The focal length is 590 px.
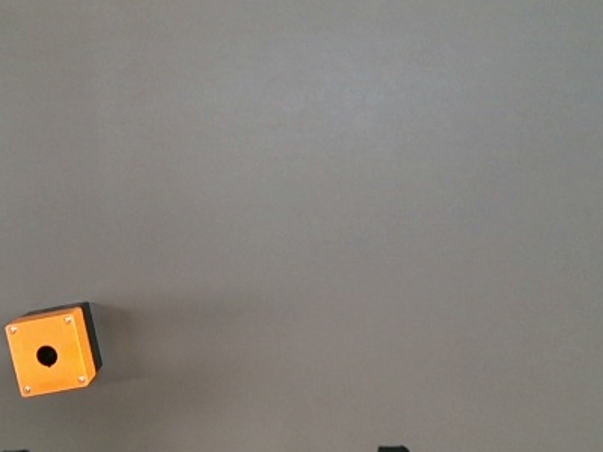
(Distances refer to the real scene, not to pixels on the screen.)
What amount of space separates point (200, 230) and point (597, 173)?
43.6 centimetres

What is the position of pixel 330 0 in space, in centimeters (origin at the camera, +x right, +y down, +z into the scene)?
(2.9, -23.6, 62.5)

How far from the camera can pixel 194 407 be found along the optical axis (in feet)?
2.135

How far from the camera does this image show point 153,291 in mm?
635

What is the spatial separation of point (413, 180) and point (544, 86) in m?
0.170

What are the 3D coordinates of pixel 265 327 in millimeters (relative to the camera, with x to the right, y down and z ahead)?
(-41, 113, 650)

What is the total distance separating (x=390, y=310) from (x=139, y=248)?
28.6cm

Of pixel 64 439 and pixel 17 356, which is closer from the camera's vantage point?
pixel 17 356

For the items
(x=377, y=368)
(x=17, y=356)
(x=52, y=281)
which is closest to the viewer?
(x=17, y=356)

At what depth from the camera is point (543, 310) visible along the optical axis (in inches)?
26.60

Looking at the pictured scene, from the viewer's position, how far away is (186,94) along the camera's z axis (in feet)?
2.035

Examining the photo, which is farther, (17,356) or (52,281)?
(52,281)

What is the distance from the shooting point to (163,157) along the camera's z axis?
624 mm

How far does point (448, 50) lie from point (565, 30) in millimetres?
126

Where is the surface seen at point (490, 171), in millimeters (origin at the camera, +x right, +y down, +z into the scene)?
(203, -58, 656)

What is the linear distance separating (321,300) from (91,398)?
284mm

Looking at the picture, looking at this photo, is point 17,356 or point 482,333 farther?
point 482,333

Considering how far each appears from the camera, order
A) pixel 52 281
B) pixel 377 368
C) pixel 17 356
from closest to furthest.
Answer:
pixel 17 356
pixel 52 281
pixel 377 368

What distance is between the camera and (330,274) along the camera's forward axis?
65.1 centimetres

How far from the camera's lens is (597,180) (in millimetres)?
667

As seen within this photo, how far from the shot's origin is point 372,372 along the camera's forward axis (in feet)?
2.183

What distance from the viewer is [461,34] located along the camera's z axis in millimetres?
640

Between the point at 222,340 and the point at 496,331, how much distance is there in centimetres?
30.6
